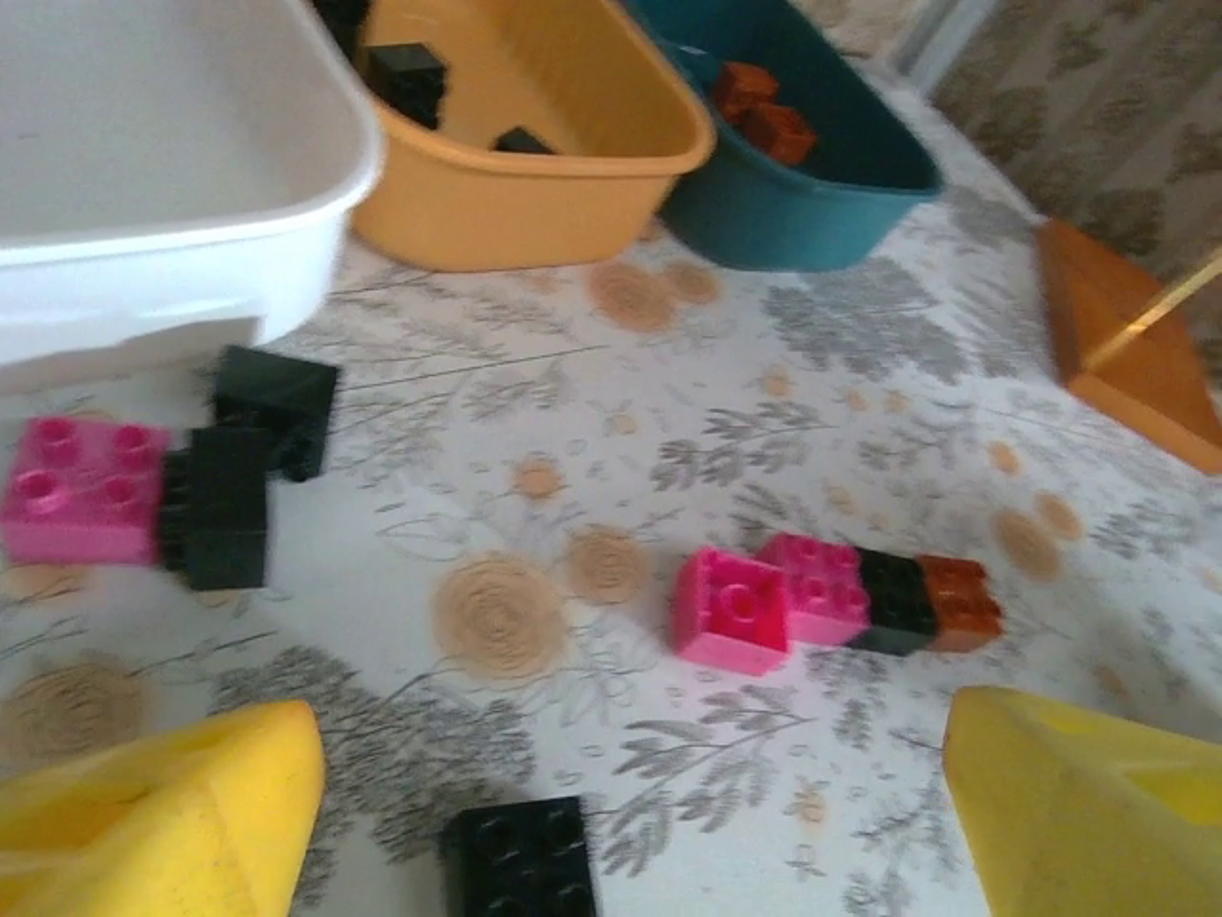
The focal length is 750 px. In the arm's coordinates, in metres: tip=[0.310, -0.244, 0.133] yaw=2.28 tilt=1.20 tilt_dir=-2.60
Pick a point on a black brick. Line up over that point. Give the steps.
Black brick: pixel (520, 860)
Spot straight below the gripper: (462, 883)
Gap right in the picture ≈ 0.013 m
Gap up in the picture ≈ 0.006 m
Picture right, in the arm's axes = (cos(yaw), sin(yaw)) = (cos(2.28), sin(2.28)) = (-0.651, 0.759)
Picture up, in the arm's axes = (-sin(yaw), cos(yaw)) = (-0.759, -0.651)
Move = gap right · picture right + gap up · picture up = 0.013 · (-0.651, 0.759) + 0.006 · (-0.759, -0.651) = (-0.013, 0.006) m
New position = tip + move = (0.310, -0.244) + (-0.013, 0.006) = (0.297, -0.238) m
Length of the move = √((-0.013)² + 0.006²) = 0.014 m
Lined up to begin with (within 0.02 m)? 0.014 < 0.02, so yes
